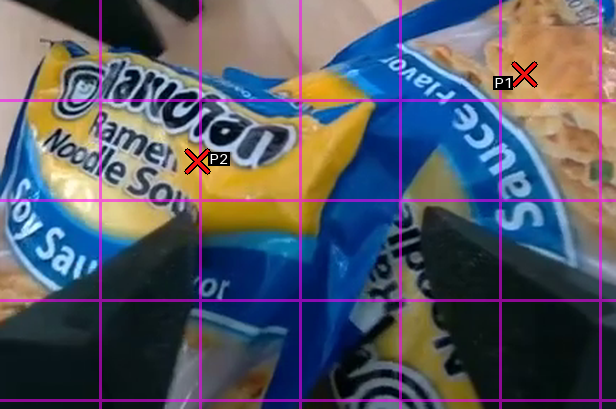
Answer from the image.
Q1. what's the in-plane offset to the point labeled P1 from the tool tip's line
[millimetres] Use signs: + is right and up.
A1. (+52, +36)

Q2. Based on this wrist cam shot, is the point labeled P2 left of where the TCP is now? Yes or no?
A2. yes

